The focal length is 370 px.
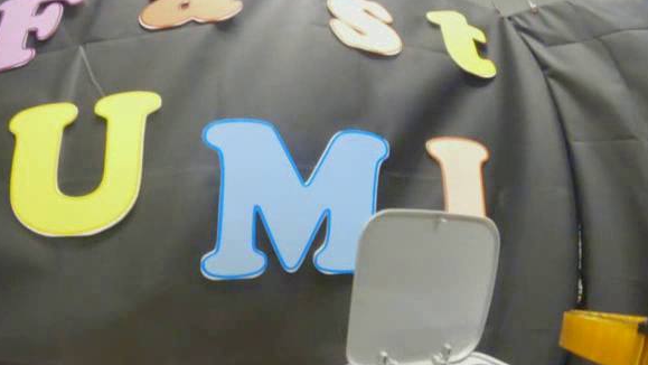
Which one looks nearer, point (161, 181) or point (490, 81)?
point (161, 181)

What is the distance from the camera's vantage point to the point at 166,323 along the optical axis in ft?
1.82

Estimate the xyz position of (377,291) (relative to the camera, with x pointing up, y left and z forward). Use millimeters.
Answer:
(-134, -63, 380)

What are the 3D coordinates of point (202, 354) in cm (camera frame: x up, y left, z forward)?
(-35.6, 22.0, 55.8)

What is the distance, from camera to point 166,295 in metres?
0.57

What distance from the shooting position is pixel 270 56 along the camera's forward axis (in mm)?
769

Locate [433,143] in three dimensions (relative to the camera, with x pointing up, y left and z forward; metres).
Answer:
(0.112, -0.254, 0.809)

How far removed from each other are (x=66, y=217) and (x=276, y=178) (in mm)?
416

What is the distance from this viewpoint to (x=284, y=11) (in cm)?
79.7

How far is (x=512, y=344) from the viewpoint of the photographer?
0.69 metres

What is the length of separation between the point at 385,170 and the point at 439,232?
0.37 meters

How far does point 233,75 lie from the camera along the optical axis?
2.391ft

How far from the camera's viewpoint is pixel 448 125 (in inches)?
33.29

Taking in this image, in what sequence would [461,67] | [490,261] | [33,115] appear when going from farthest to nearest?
[461,67] → [33,115] → [490,261]

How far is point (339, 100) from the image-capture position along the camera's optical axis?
785mm

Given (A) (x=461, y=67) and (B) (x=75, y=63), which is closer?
(B) (x=75, y=63)

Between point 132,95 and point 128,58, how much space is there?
0.394 ft

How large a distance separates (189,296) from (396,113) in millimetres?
629

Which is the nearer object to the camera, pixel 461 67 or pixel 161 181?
pixel 161 181

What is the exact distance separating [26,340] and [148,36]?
31.54 inches

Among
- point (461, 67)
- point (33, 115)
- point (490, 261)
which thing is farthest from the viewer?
point (461, 67)

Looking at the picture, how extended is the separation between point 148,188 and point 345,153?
0.40 meters

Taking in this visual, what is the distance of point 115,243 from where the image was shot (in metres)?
0.56
